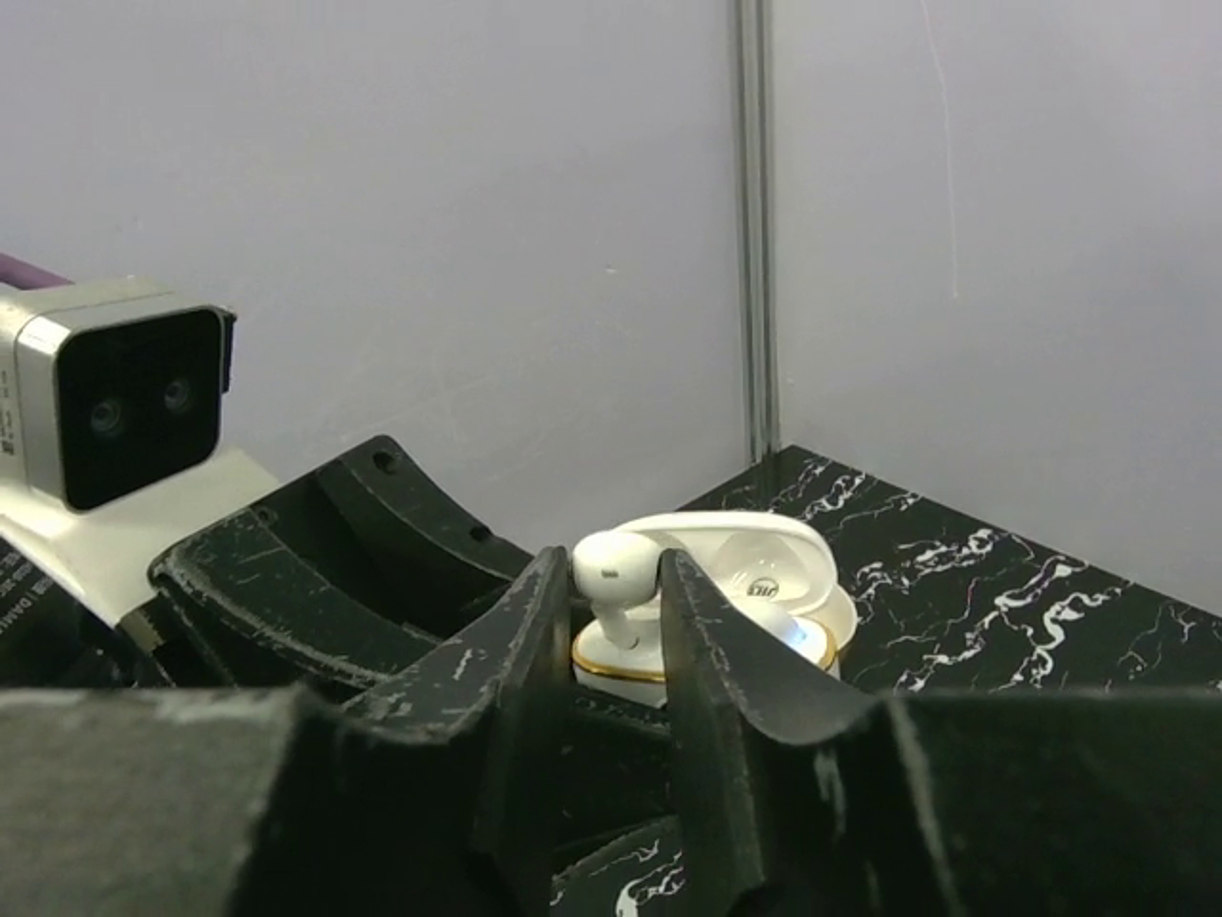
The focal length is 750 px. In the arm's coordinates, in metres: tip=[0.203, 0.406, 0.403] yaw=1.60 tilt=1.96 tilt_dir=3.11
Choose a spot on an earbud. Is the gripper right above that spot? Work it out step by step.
Earbud: pixel (613, 562)
Going straight down, the gripper lands at: (609, 564)
Error right in the picture ≈ 0.002 m
Error up in the picture ≈ -0.006 m
Picture right, in the arm's axes = (cos(yaw), sin(yaw)) = (cos(1.60), sin(1.60)) = (-0.029, 1.000)
Picture up, in the arm's axes = (-sin(yaw), cos(yaw)) = (-1.000, -0.029)
Move = error right × picture right + error up × picture up = 0.002 × (-0.029, 1.000) + (-0.006) × (-1.000, -0.029) = (0.006, 0.002) m
Goal = tip + move = (0.203, 0.406) + (0.006, 0.002) = (0.209, 0.408) m
Distance to move = √(0.006² + 0.002²) = 0.006 m
Lined up (within 0.02 m)? 0.006 < 0.02, so yes
